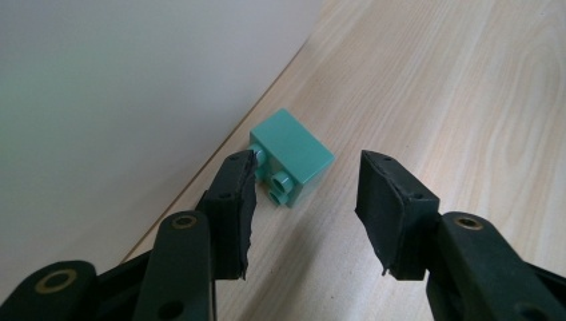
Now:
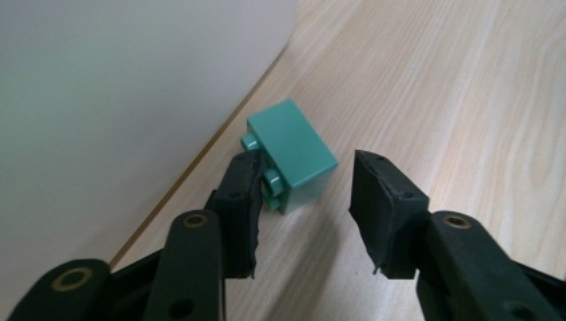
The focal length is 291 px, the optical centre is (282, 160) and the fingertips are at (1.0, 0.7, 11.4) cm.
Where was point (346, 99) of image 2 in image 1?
[356, 87]
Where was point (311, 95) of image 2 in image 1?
[327, 82]
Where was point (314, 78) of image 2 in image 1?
[330, 68]
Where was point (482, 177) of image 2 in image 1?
[467, 156]
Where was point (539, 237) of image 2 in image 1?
[511, 204]
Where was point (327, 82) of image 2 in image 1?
[341, 72]
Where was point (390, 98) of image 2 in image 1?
[393, 88]
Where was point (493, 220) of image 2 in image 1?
[474, 189]
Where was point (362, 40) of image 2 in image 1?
[370, 38]
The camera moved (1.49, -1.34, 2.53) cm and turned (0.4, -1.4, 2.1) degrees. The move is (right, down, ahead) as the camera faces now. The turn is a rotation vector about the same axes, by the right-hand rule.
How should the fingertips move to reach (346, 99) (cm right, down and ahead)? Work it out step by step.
In image 1: (356, 87)
Lens distortion: small
With the camera's turn undone = (356, 87) rotated by (-0.4, 1.4, -2.1) degrees = (361, 86)
Disparity in x = 361 - 346 = 15 px
Pixels from centre = 361 - 282 = 79 px
Depth = (focal length · move right - pixels from centre · move ahead) / disparity = (291 · 1.49 - 79 · 2.53) / 15 = (433.59 - 199.87) / 15 = 233.72 / 15 = 15.6 cm
Right of the camera = (x - centre x) · depth / focal length = (346 - 282) · 15.6 / 291 = 3.4 cm
Down from the camera = (y - centre y) · depth / focal length = (99 - 160) · 15.6 / 291 = -3.3 cm
Offset = (right, down, depth) - fingertips = (3.4, -3.3, 15.6) - (1.0, 0.7, 11.4) = (2.4, -4.0, 4.2) cm
Would closing now pinch that exact spot? no
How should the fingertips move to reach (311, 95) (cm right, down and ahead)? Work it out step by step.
In image 1: (327, 82)
Lens distortion: small
With the camera's turn undone = (327, 82) rotated by (-0.4, 1.4, -2.1) degrees = (331, 82)
Disparity in x = 331 - 311 = 20 px
Pixels from centre = 331 - 282 = 49 px
Depth = (focal length · move right - pixels from centre · move ahead) / disparity = (291 · 1.49 - 49 · 2.53) / 20 = (433.59 - 123.97) / 20 = 309.62 / 20 = 15.5 cm
Right of the camera = (x - centre x) · depth / focal length = (311 - 282) · 15.5 / 291 = 1.5 cm
Down from the camera = (y - centre y) · depth / focal length = (95 - 160) · 15.5 / 291 = -3.5 cm
Offset = (right, down, depth) - fingertips = (1.5, -3.5, 15.5) - (1.0, 0.7, 11.4) = (0.5, -4.2, 4.1) cm
Would closing now pinch that exact spot? no
